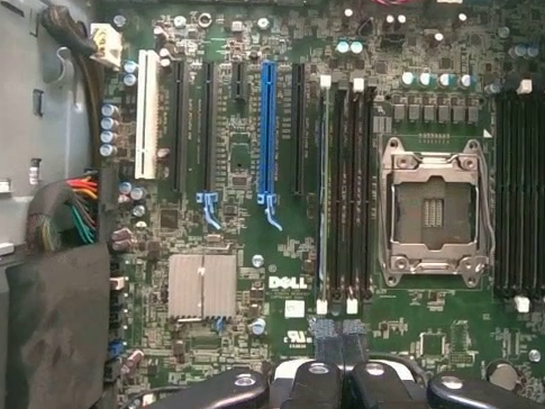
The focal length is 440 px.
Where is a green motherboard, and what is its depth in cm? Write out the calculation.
Location: (279, 107)
Edge pixels: (121, 188), (495, 189)
Apparent size = √((495 − 121)² + (189 − 188)²) = 374 px
Physical size ≈ 25.8 cm
Depth = focal length × physical size ÷ apparent size = 440 × 25.8 ÷ 374 = 30.4 cm
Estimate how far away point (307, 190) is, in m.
0.308
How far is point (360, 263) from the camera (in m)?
0.305
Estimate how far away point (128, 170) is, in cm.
30.2
